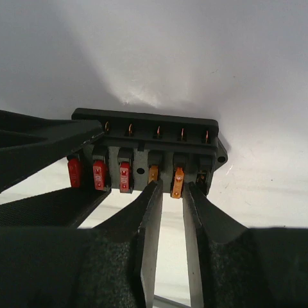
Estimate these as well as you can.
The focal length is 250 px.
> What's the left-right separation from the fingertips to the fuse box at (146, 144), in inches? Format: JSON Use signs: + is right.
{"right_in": -0.5}
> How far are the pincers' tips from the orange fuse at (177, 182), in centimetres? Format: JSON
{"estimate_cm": 0.6}
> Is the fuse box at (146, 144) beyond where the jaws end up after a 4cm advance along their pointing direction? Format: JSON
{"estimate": false}
